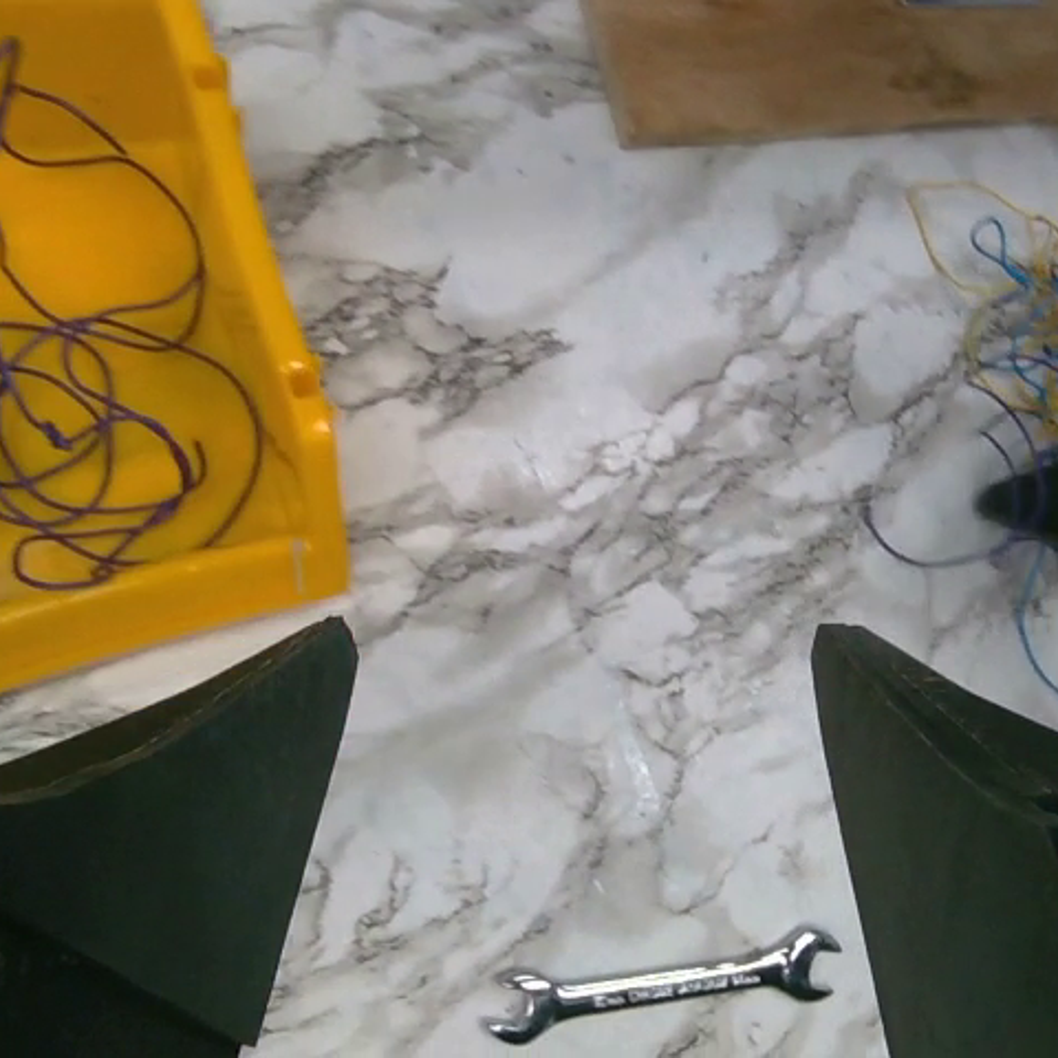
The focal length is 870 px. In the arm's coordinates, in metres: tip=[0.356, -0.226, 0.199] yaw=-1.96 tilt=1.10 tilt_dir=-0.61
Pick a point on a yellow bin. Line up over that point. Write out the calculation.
Yellow bin: pixel (93, 236)
Going straight down, the gripper lands at: (409, 673)
Error right in the image ~ -0.112 m
Error up in the image ~ 0.142 m
Image right, in the arm's axes = (cos(yaw), sin(yaw)) = (cos(-1.96), sin(-1.96)) = (-0.379, -0.925)
Image up, in the arm's axes = (-sin(yaw), cos(yaw)) = (0.925, -0.379)
Move = error right * image right + error up * image up = -0.112 * (-0.379, -0.925) + 0.142 * (0.925, -0.379) = (0.174, 0.050) m
Goal = tip + move = (0.356, -0.226) + (0.174, 0.050) = (0.530, -0.176) m
Length of the move = sqrt(0.174**2 + 0.050**2) = 0.181 m
Lined up before the move (within 0.02 m)? 0.181 >= 0.02, so no
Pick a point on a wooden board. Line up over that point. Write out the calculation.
Wooden board: pixel (699, 71)
Going straight down, the gripper lands at: (409, 673)
Error right in the image ~ 0.110 m
Error up in the image ~ 0.264 m
Image right, in the arm's axes = (cos(yaw), sin(yaw)) = (cos(-1.96), sin(-1.96)) = (-0.379, -0.925)
Image up, in the arm's axes = (-sin(yaw), cos(yaw)) = (0.925, -0.379)
Move = error right * image right + error up * image up = 0.110 * (-0.379, -0.925) + 0.264 * (0.925, -0.379) = (0.203, -0.202) m
Goal = tip + move = (0.356, -0.226) + (0.203, -0.202) = (0.559, -0.428) m
Length of the move = sqrt(0.203**2 + (-0.202)**2) = 0.286 m
Lined up before the move (within 0.02 m)? 0.286 >= 0.02, so no
